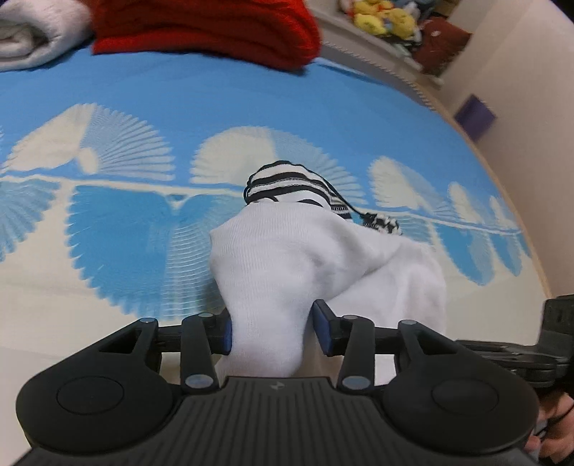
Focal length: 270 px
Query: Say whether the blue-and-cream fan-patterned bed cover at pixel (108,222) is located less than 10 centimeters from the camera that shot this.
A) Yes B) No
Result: B
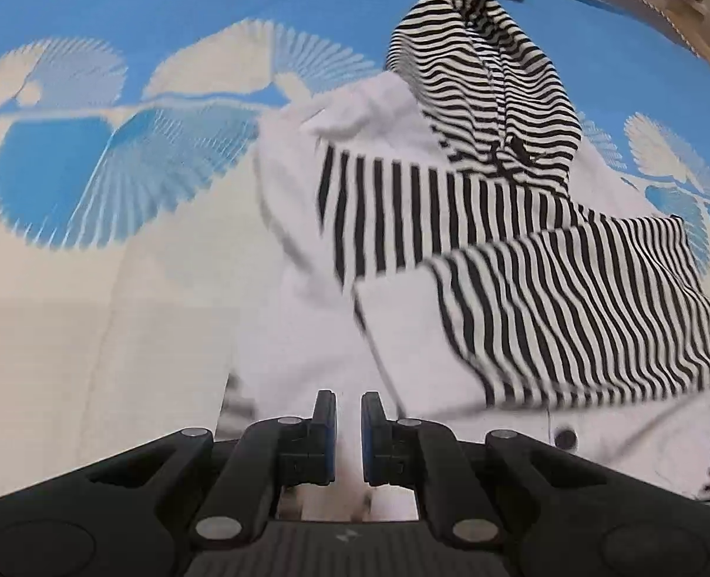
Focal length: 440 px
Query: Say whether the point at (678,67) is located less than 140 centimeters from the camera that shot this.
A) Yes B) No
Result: A
